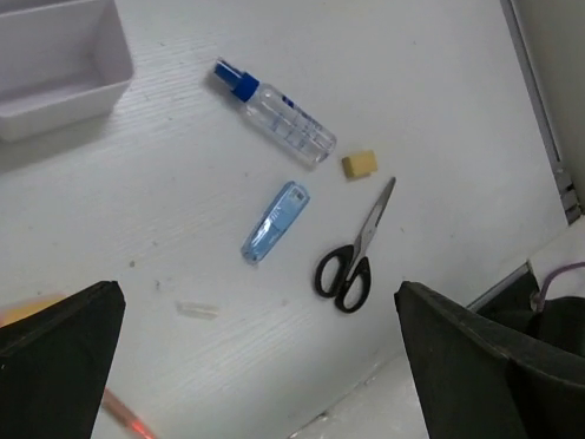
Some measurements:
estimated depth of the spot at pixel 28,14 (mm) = 265
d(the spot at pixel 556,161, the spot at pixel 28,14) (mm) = 682
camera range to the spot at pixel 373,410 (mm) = 468
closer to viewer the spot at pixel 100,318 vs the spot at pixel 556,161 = spot at pixel 100,318
